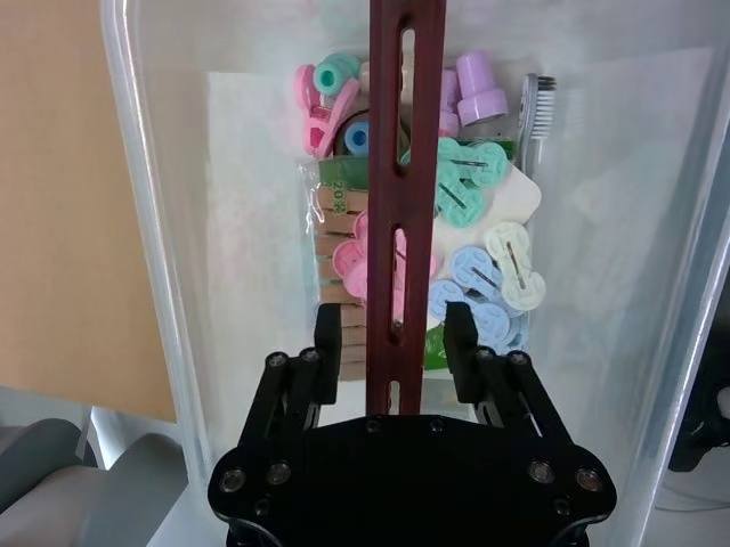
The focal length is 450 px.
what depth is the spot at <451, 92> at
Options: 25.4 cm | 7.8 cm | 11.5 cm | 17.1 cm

25.4 cm

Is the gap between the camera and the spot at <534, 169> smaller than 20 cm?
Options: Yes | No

No

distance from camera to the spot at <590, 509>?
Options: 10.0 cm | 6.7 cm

10.0 cm

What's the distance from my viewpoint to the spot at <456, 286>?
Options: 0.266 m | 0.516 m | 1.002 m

0.266 m

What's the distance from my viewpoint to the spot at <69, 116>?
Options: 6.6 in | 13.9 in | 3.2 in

13.9 in

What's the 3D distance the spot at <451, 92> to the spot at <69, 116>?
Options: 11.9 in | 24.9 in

11.9 in

